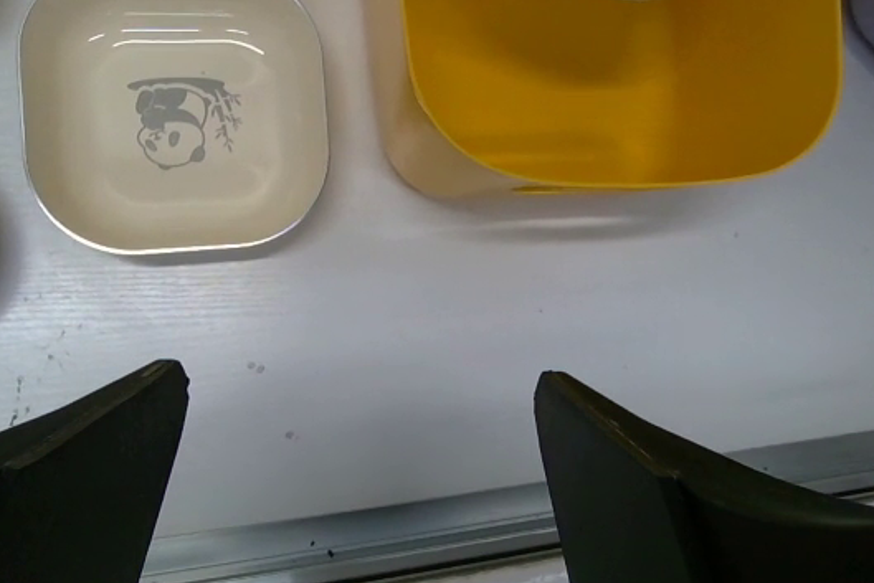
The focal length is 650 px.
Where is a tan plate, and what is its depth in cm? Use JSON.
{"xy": [172, 76], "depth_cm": 34.5}
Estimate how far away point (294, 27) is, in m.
0.359
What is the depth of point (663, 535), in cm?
8.2
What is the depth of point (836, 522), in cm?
5.8
